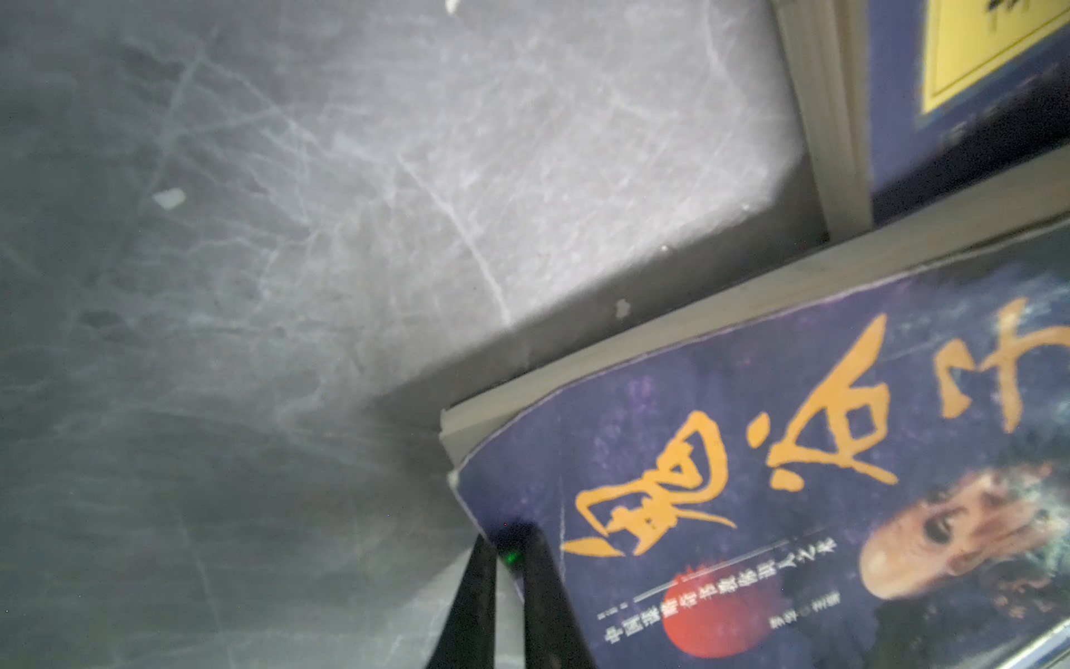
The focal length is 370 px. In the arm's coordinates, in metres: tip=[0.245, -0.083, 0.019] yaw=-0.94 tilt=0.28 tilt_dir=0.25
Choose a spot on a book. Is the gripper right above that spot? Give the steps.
Book: pixel (793, 491)
Where the gripper would land: (505, 515)
Gap right in the picture ≈ 0.074 m
Gap up in the picture ≈ 0.013 m
Picture right, in the arm's axes = (cos(yaw), sin(yaw)) = (cos(-0.94), sin(-0.94)) = (0.590, -0.808)
Picture up, in the arm's axes = (-sin(yaw), cos(yaw)) = (0.808, 0.590)
Move = gap right × picture right + gap up × picture up = 0.074 × (0.590, -0.808) + 0.013 × (0.808, 0.590) = (0.054, -0.052) m
New position = tip + move = (0.245, -0.083) + (0.054, -0.052) = (0.299, -0.135) m
Distance to move = √(0.054² + (-0.052)²) = 0.075 m
Lined up (within 0.02 m)? 0.075 ≥ 0.02, so no
